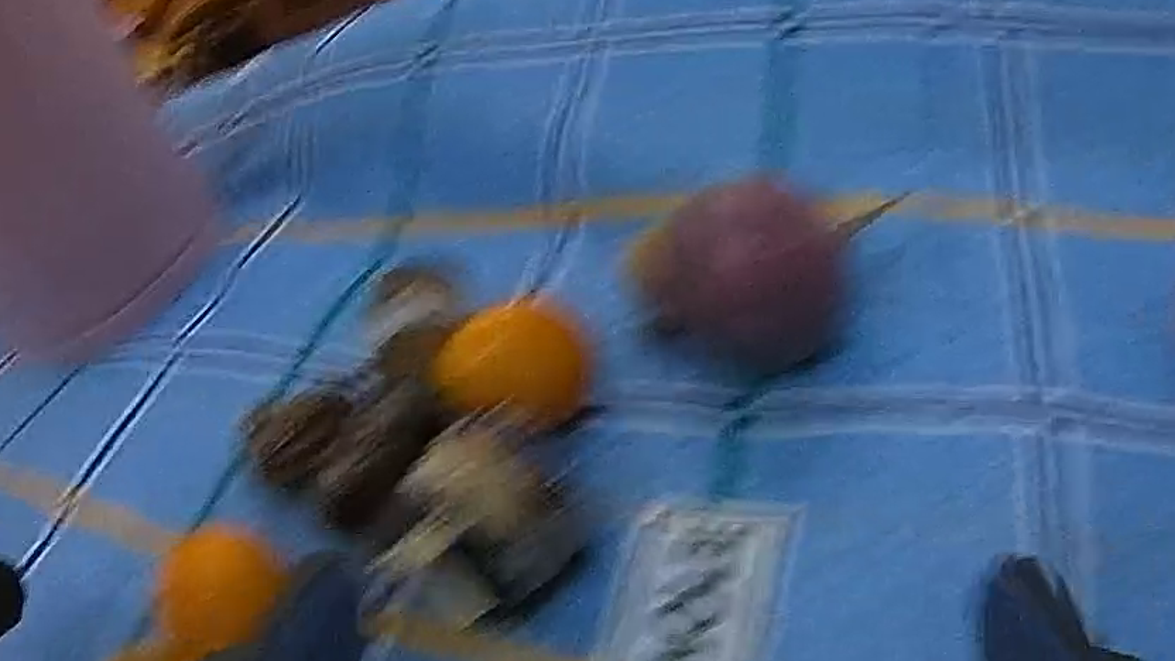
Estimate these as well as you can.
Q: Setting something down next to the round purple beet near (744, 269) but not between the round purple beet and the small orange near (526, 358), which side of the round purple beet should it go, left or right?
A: Right
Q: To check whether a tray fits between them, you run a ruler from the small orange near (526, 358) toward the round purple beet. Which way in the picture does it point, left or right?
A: Right
